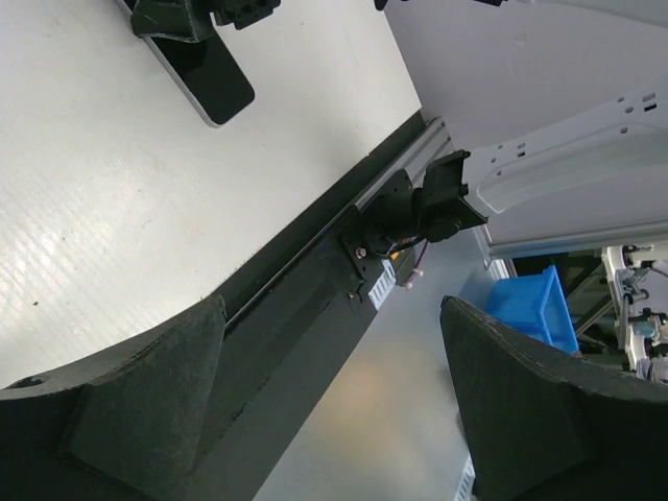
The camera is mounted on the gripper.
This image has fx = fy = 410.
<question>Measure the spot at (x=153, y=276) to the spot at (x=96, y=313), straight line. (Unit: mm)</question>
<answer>Close to 50 mm.</answer>
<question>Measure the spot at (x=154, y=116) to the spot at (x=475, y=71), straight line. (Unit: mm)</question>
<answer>Close to 549 mm.</answer>
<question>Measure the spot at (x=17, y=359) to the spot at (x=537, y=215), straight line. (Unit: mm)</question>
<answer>Close to 793 mm.</answer>
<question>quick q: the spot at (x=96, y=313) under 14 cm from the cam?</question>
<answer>no</answer>
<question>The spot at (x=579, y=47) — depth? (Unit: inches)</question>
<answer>Somewhere near 23 in.</answer>
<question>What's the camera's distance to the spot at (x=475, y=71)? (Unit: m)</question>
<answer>Roughly 0.68 m.</answer>
